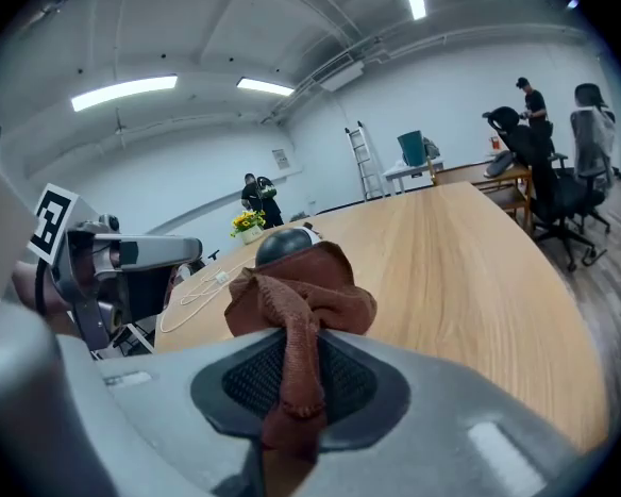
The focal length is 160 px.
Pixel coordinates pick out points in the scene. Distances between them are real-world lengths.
est. distance the spot at pixel column 240, row 123 to the spot at pixel column 412, row 206 ... 435 cm
true distance the spot at pixel column 181, row 134 to the spot at pixel column 208, row 212 ... 168 cm
the spot at pixel column 208, row 212 depth (from camera) ... 266 cm
farther of the spot at pixel column 288, row 122 and the spot at pixel column 332, row 106 ... the spot at pixel column 288, row 122
the spot at pixel column 240, row 123 z distance from camera ... 306 cm
more distant of the spot at pixel column 181, row 134 / the spot at pixel column 412, row 206 ... the spot at pixel column 181, row 134
camera-to-spot at pixel column 340, row 123 distance ... 328 cm
